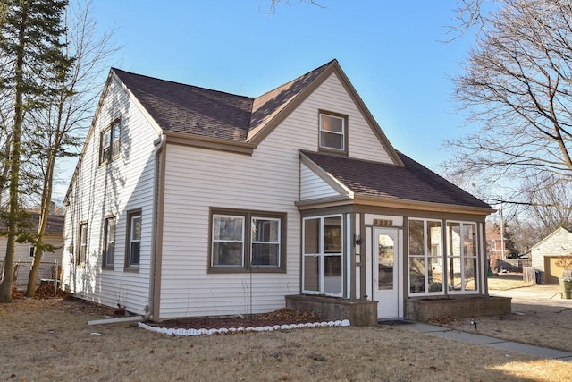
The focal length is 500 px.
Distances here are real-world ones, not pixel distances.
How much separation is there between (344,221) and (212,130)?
4.18 meters

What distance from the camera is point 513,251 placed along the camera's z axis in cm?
6084

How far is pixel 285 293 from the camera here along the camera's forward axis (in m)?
13.2

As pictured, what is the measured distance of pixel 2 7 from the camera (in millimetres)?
15695

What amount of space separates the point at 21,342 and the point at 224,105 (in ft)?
29.5

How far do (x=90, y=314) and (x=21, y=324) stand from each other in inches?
78.1

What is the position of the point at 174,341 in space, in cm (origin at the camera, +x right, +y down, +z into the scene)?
(-200, 269, 891)

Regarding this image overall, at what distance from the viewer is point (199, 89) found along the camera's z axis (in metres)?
16.3

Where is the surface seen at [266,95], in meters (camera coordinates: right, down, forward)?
(-0.66, -3.27, 16.98)

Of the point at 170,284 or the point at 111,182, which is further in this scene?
the point at 111,182

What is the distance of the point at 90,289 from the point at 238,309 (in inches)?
246

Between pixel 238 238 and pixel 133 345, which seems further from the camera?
pixel 238 238

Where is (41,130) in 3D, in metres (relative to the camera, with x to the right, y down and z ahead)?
(-8.57, -2.13, 17.42)

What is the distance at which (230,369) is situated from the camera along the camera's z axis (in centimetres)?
683

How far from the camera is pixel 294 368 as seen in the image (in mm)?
7004

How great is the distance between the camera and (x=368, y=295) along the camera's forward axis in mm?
12141

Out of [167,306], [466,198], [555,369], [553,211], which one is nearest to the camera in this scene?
[555,369]

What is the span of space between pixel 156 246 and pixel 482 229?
9.40 m

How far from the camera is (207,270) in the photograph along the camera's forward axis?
1209cm

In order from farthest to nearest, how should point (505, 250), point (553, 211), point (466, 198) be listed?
point (505, 250) > point (553, 211) > point (466, 198)

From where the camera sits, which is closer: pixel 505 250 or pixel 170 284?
pixel 170 284

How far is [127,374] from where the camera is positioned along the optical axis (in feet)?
21.7

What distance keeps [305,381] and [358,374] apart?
84cm
